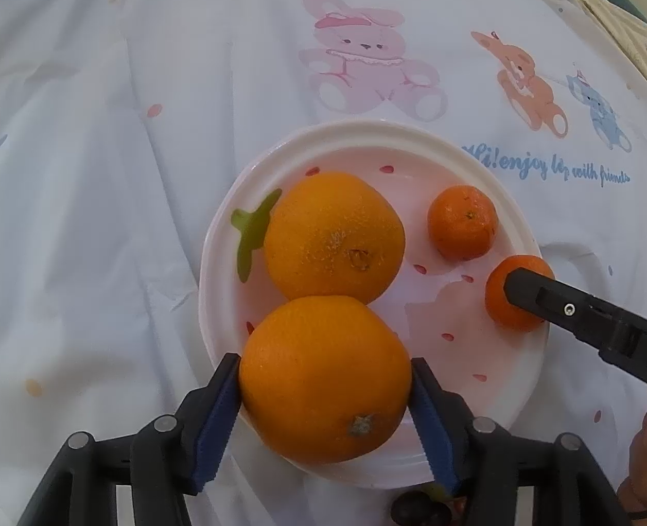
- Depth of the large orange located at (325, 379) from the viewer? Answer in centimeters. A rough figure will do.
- roughly 9 cm
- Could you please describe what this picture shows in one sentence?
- Two large oranges and two small orange citrus fruits sit on a pink and white plate on a white cloth printed with cartoon animals, with black gripper jaws reaching in.
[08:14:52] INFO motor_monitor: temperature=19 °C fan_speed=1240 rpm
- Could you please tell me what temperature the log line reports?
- The log line reports a temperature of 19 °C.
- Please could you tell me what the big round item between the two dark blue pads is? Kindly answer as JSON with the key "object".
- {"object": "orange"}
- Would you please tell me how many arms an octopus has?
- An octopus has eight arms.
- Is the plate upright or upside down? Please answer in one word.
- Upright
